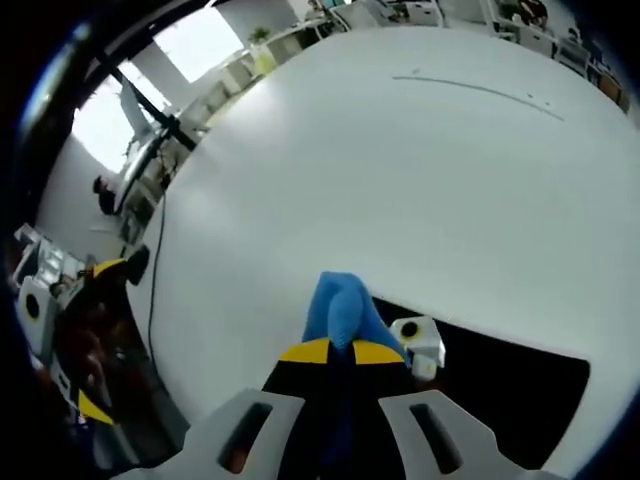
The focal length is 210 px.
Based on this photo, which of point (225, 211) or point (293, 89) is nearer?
point (225, 211)

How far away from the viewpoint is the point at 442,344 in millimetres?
106

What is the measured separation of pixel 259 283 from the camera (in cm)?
18.1

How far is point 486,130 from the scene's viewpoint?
0.159 metres

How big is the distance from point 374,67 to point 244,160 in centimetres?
30.0

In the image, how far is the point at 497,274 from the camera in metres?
0.114

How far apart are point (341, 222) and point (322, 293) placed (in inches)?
2.73

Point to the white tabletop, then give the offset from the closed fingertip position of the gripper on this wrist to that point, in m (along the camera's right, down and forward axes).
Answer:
(401, 190), offset (0.048, -0.101, 0.040)

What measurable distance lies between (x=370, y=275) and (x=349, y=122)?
192 millimetres

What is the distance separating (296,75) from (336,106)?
278mm

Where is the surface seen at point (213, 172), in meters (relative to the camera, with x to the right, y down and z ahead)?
(-0.204, -0.125, 0.310)

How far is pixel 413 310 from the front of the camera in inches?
4.95

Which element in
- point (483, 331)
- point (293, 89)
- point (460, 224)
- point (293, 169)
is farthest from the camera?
point (293, 89)

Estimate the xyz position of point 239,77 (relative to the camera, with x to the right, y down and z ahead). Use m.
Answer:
(-1.890, -3.449, 3.024)

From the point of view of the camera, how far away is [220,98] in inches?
126.99

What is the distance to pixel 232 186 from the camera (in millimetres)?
263

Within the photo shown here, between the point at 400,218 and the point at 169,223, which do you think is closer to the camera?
the point at 400,218

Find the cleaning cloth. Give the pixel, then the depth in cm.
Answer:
(338, 308), 11.5 cm

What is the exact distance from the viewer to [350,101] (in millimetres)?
254

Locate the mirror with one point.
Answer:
[499, 370]
